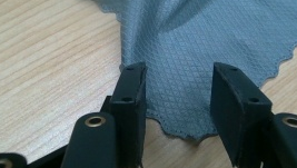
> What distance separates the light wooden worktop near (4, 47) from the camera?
It's about 139 mm away.
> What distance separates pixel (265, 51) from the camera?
It's about 117 mm away.
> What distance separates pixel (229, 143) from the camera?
It's about 78 mm away.
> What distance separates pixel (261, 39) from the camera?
It's about 122 mm away.
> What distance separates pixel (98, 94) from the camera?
It's about 120 mm away.
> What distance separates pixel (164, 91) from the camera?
It's about 101 mm away.
